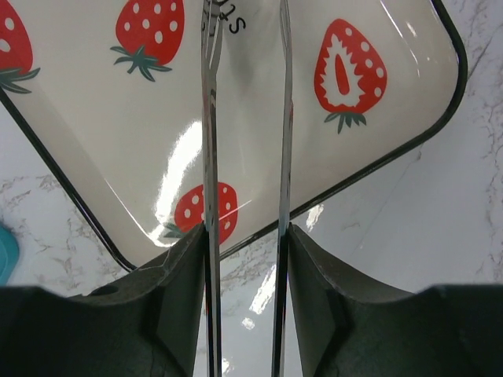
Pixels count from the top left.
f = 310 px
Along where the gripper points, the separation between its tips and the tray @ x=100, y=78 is 11.8 cm.
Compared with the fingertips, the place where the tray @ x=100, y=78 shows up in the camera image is higher.
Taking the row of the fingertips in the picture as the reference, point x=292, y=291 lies below it.
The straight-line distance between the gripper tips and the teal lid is 21.3 cm.
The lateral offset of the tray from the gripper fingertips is 10.3 cm to the left.
